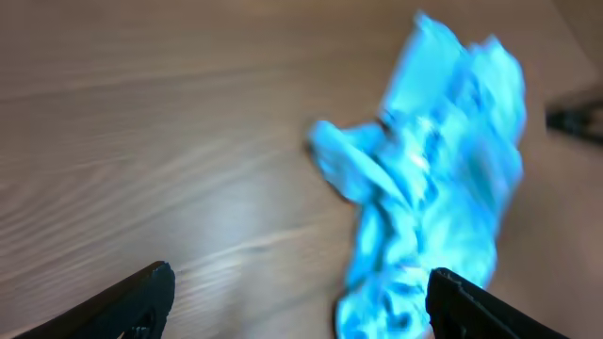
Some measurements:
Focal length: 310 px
What distance is the point at column 355, row 103 from the camera at? Roughly is fine.
Answer: Maybe 17 in.
Estimate the camera's range to the point at column 407, row 242. Roughly is fine.
Answer: Roughly 15 in.
I'm checking: the point at column 385, row 30 further than 10 in from the camera?
Answer: Yes.
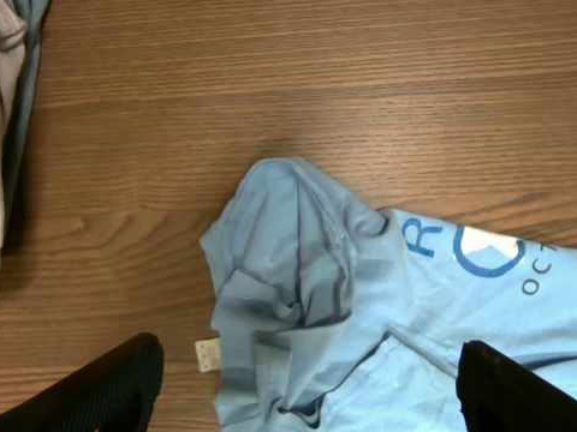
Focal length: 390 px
What distance is the point at column 156, row 198 from the camera at? Roughly is fine.
Answer: Maybe 13 in.
Estimate the camera's range to the point at column 12, row 355. Roughly is fine.
Answer: Roughly 13 in.
I'm checking: the point at column 63, row 168 further than 30 in from the camera?
Answer: No.
